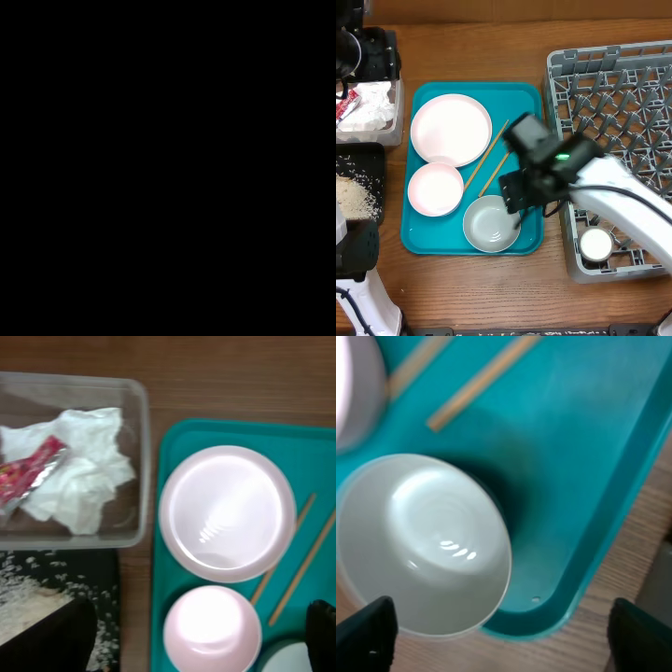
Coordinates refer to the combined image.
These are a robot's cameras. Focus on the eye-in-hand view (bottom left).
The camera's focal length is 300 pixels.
Measured from the fingertips, the chopsticks at (311, 553) is 38.3 cm away.
The range from the camera to the plate at (227, 511) is 43.1 cm.
To grasp the plate at (227, 511), the jaws have to slide right.
